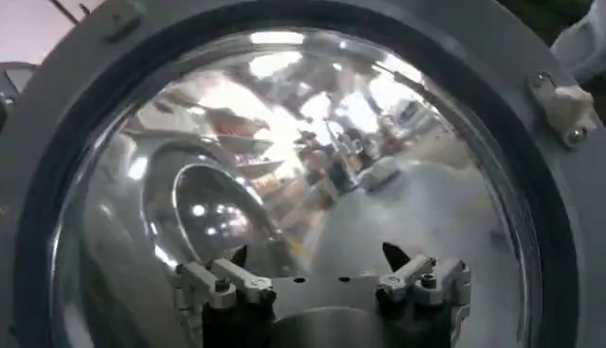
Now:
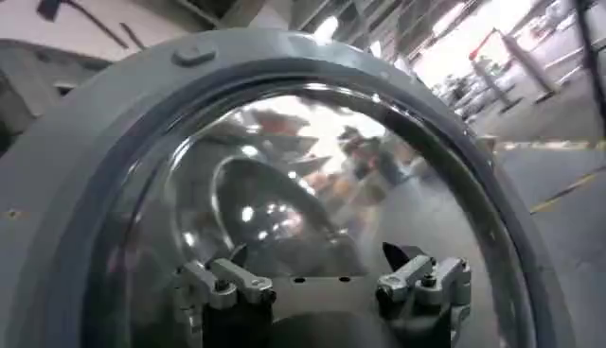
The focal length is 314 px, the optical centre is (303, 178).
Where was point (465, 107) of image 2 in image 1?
[412, 126]
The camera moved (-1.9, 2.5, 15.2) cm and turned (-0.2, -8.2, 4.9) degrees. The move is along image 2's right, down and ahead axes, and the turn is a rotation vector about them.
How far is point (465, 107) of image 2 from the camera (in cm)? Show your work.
Match in image 1: (412, 126)
Lens distortion: small
Without the rotation = (412, 126) rotated by (0.2, 8.2, -4.9) degrees = (460, 110)
Parallax in x = 460 - 465 = -5 px, too small to triangulate
Estimated depth ~ 551.3 cm
